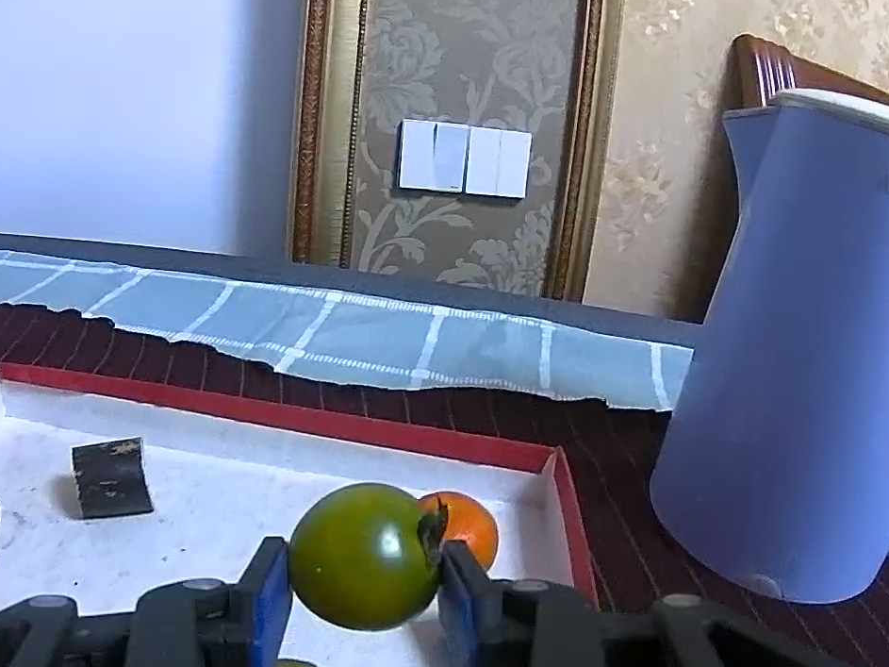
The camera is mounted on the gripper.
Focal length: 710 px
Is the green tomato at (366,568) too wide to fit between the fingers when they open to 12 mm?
Yes

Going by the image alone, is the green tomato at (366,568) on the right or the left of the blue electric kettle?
Left

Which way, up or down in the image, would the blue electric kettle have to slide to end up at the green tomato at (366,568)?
Down

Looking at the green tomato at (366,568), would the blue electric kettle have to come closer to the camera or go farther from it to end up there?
Closer

